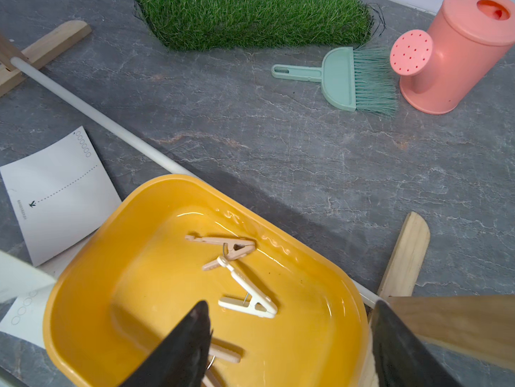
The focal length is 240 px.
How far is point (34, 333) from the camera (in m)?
0.236
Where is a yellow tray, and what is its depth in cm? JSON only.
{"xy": [134, 281], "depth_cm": 25.4}
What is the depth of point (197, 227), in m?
0.281
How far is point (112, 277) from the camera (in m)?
0.240
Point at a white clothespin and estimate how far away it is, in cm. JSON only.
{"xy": [259, 306], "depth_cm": 24.7}
